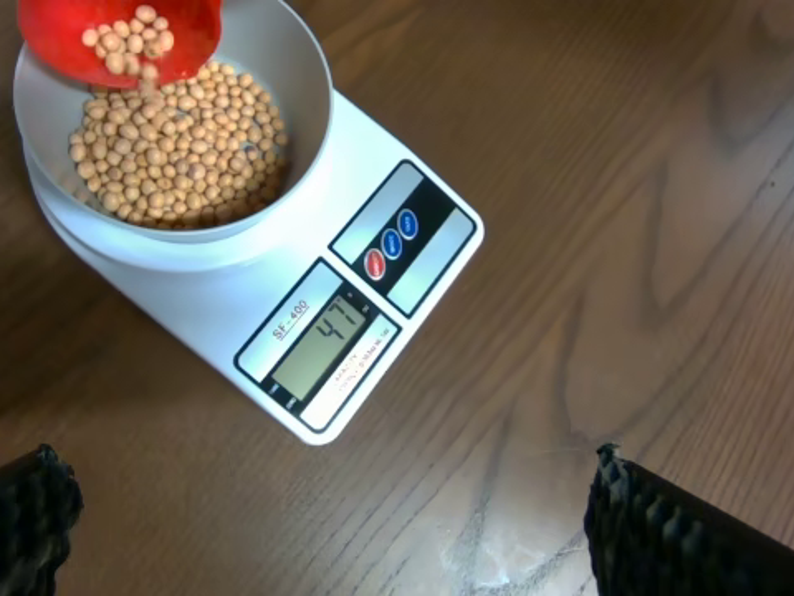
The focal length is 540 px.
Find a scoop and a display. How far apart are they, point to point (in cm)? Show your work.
Scoop: pixel (62, 24), depth ≈ 19.1 cm
Display: pixel (330, 333), depth ≈ 26.3 cm
Gap across the image ≈ 15.0 cm
Depth gap = 26.3 - 19.1 = 7.2 cm
Distance = √(gap across the image² + depth gap²) = √(15.0² + 7.2²) = 16.6 cm
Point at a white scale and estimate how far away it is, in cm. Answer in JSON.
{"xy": [301, 317], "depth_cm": 26.1}
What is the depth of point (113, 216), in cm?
22.6
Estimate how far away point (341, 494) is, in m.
0.264
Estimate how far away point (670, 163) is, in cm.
34.7
